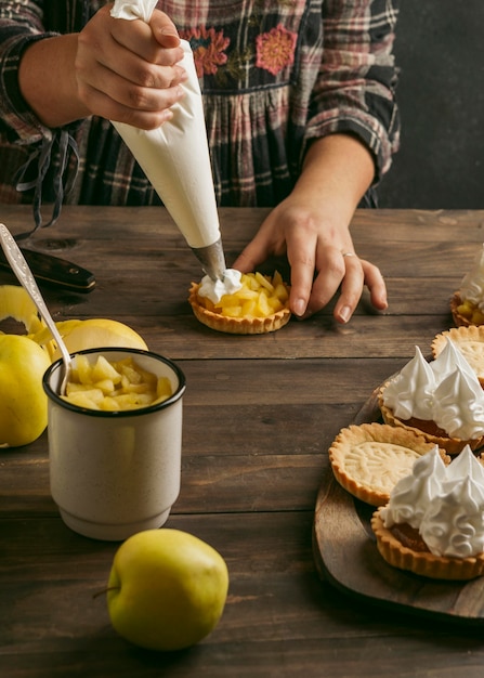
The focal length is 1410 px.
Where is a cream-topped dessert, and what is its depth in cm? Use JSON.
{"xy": [242, 302], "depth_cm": 115.4}
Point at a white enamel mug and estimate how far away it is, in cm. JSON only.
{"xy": [115, 455], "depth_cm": 82.4}
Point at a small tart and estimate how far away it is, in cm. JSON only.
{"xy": [375, 459], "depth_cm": 92.9}
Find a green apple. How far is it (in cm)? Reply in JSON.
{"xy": [166, 589], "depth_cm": 75.8}
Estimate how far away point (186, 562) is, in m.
0.767
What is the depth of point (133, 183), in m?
1.481
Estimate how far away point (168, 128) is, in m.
1.024
